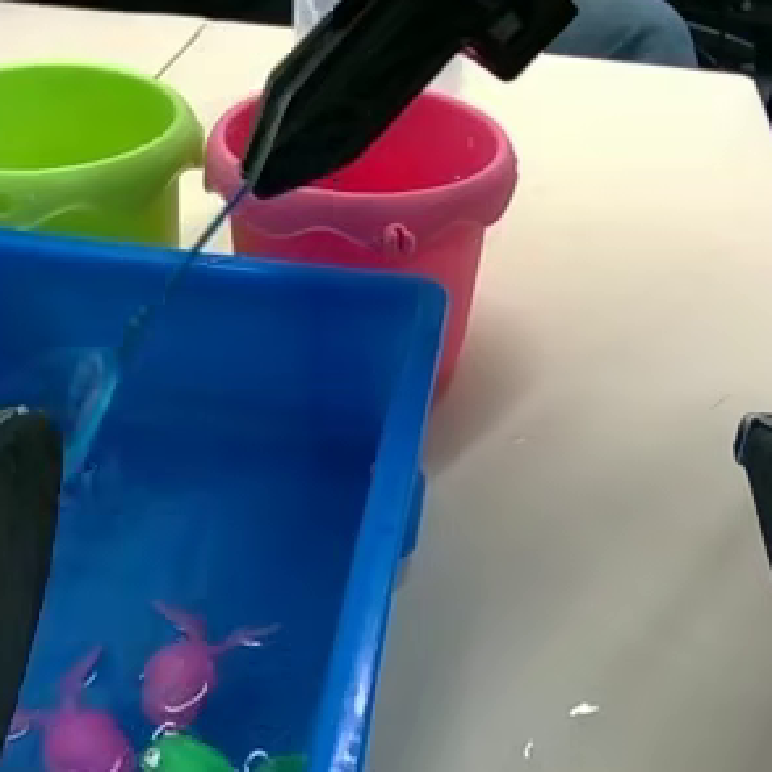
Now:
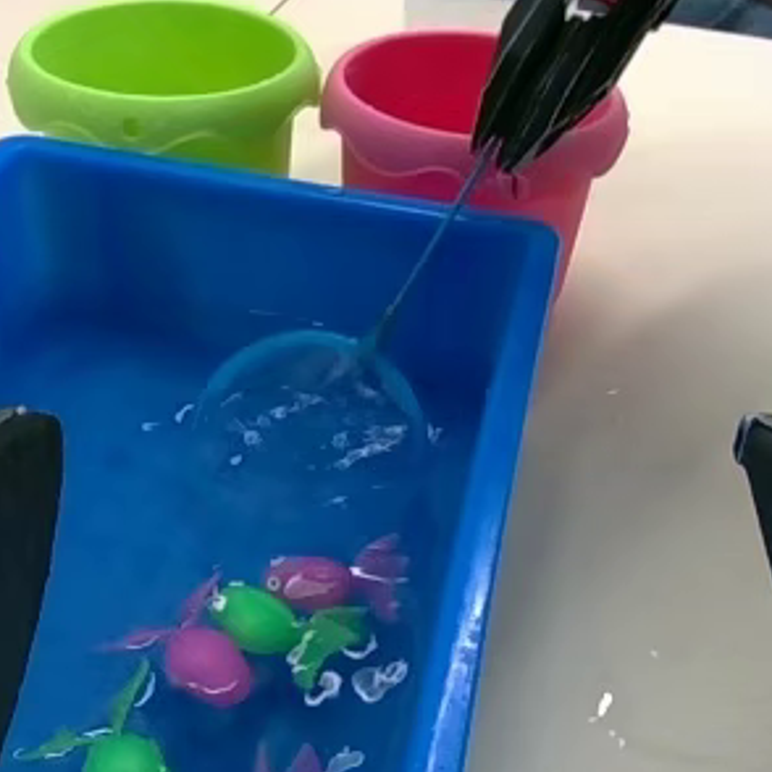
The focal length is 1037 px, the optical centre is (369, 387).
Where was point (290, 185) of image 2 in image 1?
[167, 254]
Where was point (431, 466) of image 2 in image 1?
[332, 536]
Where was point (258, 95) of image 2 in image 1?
[135, 162]
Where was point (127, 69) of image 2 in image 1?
[4, 138]
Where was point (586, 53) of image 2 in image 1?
moved
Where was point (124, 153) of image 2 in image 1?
out of view
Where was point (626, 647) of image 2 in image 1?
[537, 715]
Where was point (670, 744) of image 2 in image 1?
out of view
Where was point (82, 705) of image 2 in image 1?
out of view
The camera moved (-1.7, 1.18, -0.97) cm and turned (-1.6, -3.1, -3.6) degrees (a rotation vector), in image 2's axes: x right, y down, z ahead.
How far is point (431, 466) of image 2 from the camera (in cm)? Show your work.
Match in image 1: (332, 536)
Lens distortion: small
Corrected for the turn = (332, 536) rotated by (1.6, 3.1, 3.6) degrees = (380, 506)
Disparity in x = 380 - 431 = -51 px
Pixels from centre = 380 - 369 = 11 px
Depth = (focal length · move right - pixels from centre · move ahead) / disparity = (1037 · (-1.7) - 11 · (-0.97)) / (-51) = (-1762.9 - (-10.67)) / (-51) = -1752.23 / (-51) = 34.4 cm
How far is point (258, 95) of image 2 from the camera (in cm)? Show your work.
Match in image 1: (135, 162)
Lens distortion: small
Corrected for the turn = (135, 162) rotated by (1.6, 3.1, 3.6) degrees = (207, 121)
Disparity in x = 207 - 258 = -51 px
Pixels from centre = 207 - 369 = -162 px
Depth = (focal length · move right - pixels from centre · move ahead) / disparity = (1037 · (-1.7) - (-162) · (-0.97)) / (-51) = (-1762.9 - 157.14) / (-51) = -1920.04 / (-51) = 37.6 cm
